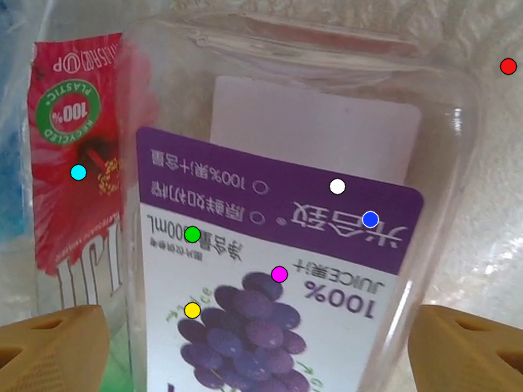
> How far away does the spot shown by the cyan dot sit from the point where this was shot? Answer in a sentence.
The spot shown by the cyan dot is at a depth of 3.2 in.
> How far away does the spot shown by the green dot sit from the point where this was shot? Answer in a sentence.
From where the picture was taken, the spot shown by the green dot is about 3.1 in away.
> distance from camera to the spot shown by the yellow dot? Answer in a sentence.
The camera's distance to the spot shown by the yellow dot comes out to 3.6 in.
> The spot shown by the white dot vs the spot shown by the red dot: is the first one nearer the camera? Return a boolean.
true
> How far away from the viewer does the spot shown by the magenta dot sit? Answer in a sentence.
In camera coordinates, the spot shown by the magenta dot has a depth of 3.1 in.
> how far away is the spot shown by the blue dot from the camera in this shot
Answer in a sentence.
Seen from the camera, the spot shown by the blue dot lies at a depth of 2.7 in.
